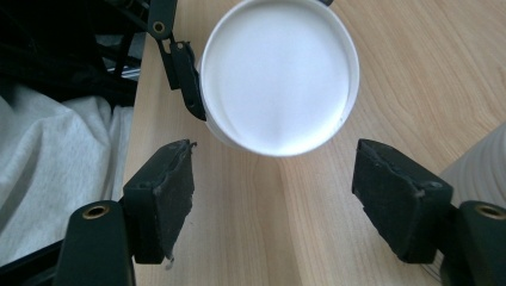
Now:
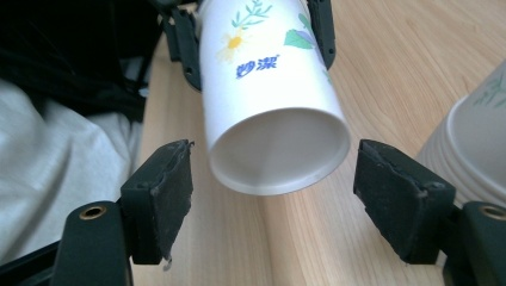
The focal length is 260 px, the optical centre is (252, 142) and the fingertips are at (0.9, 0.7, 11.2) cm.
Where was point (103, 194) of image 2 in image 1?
[80, 184]
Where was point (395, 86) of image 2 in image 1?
[418, 76]
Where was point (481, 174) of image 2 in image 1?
out of view
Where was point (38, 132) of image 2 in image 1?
[4, 120]
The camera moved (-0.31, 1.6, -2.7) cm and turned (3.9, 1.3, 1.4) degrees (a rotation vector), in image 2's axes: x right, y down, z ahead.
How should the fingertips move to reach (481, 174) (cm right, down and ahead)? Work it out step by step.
Same point in image 1: out of view, so can't triangulate
Depth by eye ≈ 11.0 cm
Right of the camera = (x − centre x) × depth / focal length = (481 − 252) × 11.0 / 260 = 9.7 cm
Down from the camera = (y − centre y) × depth / focal length = (174 − 142) × 11.0 / 260 = 1.4 cm
From the fingertips = (right, down, depth) − fingertips = (9.7, 1.4, 11.0) − (0.9, 0.7, 11.2) = (8.8, 0.7, -0.2) cm
Between the fingers? no
